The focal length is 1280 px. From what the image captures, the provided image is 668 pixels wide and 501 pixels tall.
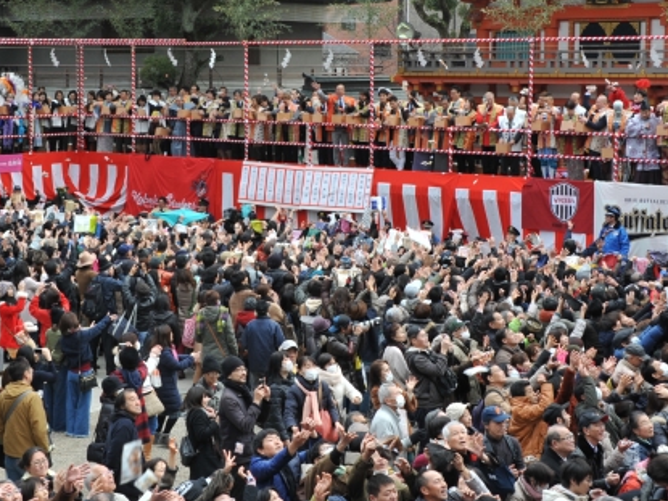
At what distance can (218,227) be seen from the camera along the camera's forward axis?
19.5 meters

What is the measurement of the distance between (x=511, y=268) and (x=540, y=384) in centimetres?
611

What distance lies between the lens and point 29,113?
25.5 meters

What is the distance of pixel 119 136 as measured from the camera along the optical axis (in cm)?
2620

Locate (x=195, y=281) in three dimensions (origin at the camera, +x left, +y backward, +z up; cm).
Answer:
(158, -1453, -35)

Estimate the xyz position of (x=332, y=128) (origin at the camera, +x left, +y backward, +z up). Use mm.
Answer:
(30, -23109, 2216)

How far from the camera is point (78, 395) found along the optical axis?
41.4 feet

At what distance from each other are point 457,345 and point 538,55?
17556mm

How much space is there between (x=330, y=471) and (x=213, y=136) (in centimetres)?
1689

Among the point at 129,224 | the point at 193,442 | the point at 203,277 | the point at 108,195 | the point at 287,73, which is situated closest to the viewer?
the point at 193,442

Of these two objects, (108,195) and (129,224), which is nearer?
(129,224)

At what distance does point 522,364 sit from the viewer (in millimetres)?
11017

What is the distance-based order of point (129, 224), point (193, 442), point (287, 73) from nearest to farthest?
point (193, 442), point (129, 224), point (287, 73)

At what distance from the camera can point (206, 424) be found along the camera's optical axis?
30.1ft

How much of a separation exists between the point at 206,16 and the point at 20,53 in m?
6.75

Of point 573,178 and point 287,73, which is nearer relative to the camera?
point 573,178

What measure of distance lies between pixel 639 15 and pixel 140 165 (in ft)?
37.0

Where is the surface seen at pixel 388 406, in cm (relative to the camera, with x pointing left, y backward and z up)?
(-40, -954, -115)

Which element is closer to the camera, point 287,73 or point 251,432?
point 251,432

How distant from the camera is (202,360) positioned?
1180 centimetres

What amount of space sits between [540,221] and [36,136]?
10.8m

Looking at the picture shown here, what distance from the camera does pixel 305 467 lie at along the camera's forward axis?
862 centimetres

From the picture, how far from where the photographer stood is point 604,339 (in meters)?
12.4
